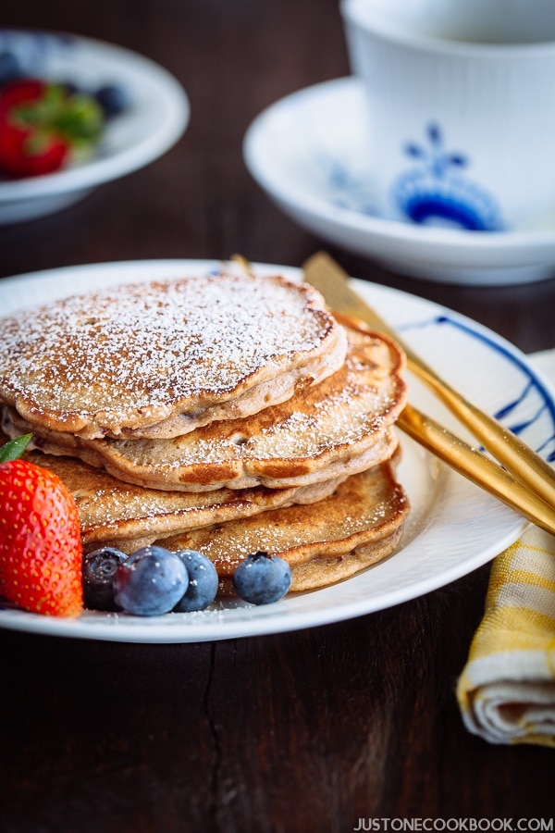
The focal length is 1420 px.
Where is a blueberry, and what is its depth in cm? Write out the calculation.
Pixel: (150, 582)
Opposite edges: (116, 602), (183, 564)
Apparent size = √((183 - 116)² + (602 - 564)²) = 77 px
True size ≈ 1.8 cm
Depth = focal length · true size / apparent size = 1420 · 1.8 / 77 = 33.2 cm
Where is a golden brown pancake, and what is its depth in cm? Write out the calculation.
Pixel: (156, 507)
Opposite edges: (1, 441), (328, 493)
Apparent size = √((328 - 1)² + (493 - 441)²) = 331 px
True size ≈ 8.6 cm
Depth = focal length · true size / apparent size = 1420 · 8.6 / 331 = 36.9 cm
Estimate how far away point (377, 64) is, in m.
0.53
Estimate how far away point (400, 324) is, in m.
0.47
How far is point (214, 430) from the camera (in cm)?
37.7
